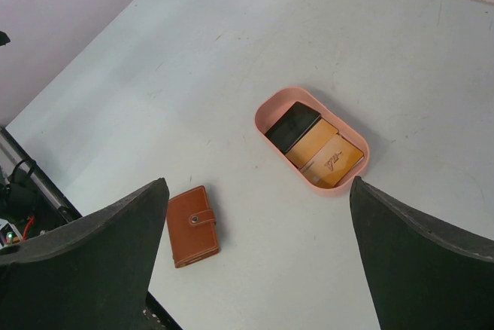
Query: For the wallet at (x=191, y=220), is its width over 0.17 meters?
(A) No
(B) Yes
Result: A
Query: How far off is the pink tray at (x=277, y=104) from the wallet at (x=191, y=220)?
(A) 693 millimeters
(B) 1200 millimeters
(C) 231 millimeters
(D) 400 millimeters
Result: C
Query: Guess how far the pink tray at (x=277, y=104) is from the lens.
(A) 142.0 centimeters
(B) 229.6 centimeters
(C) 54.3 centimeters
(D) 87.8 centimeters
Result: C
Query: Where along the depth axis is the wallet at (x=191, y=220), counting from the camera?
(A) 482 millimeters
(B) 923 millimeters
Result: A
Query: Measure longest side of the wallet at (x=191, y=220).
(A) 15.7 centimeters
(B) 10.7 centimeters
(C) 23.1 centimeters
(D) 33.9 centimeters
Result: B
